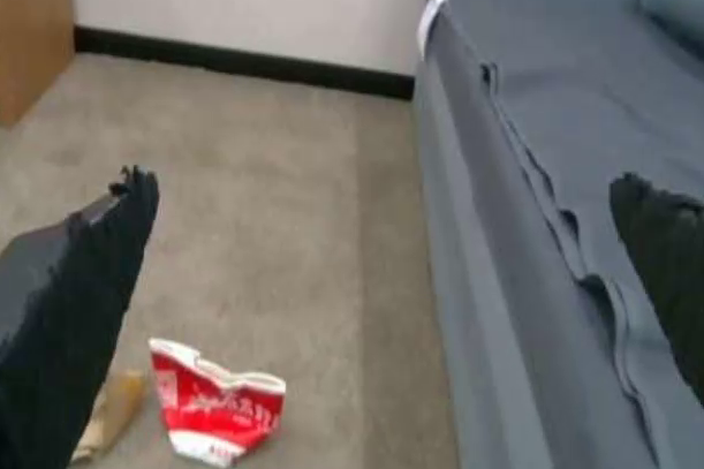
**Question:** How much length does the carton have?
(A) 0.224 meters (B) 0.146 meters
**Answer:** (B)

**Question:** Compute the depth of the brown paper in camera coordinates.
(A) 0.657 meters (B) 1.254 meters
**Answer:** (A)

**Question:** Camera-to-carton range?
(A) 0.668 meters (B) 0.343 meters (C) 0.177 meters (D) 0.091 meters
**Answer:** (A)

